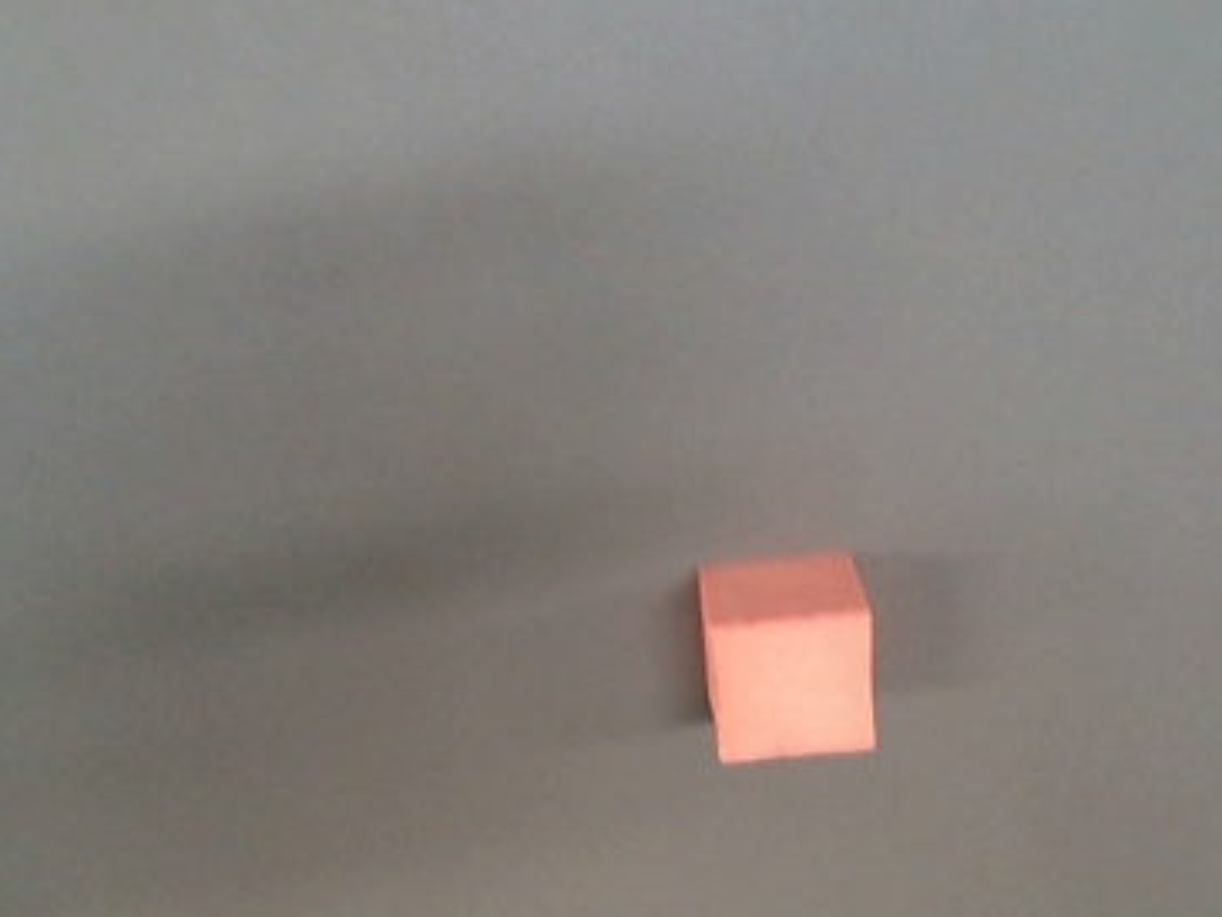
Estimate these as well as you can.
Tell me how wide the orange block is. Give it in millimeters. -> 63 mm
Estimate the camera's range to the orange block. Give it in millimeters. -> 493 mm
